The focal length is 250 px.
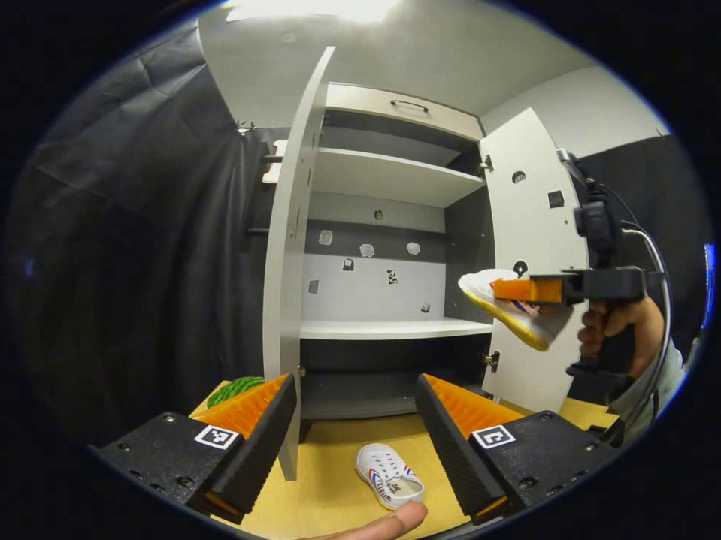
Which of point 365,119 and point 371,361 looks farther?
point 371,361

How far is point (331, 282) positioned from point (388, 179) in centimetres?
36.4

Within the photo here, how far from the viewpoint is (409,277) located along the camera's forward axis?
0.731m

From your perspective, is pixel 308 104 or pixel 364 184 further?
pixel 364 184

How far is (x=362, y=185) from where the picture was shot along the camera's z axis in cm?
63.8

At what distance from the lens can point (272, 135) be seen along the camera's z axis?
0.944 m

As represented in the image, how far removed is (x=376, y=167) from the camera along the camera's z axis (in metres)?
0.534

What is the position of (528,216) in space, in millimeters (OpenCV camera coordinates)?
(354, -128, 405)

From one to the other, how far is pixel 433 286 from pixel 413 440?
1.710 feet

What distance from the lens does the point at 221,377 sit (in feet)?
2.553

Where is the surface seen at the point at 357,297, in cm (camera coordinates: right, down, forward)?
(-0.9, 9.2, 69.4)

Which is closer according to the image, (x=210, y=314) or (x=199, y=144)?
(x=199, y=144)

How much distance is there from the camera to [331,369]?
0.625 meters

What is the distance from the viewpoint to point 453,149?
0.605 meters

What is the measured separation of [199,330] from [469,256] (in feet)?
3.079

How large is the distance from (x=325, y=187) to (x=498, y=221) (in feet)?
1.601

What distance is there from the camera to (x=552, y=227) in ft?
1.129
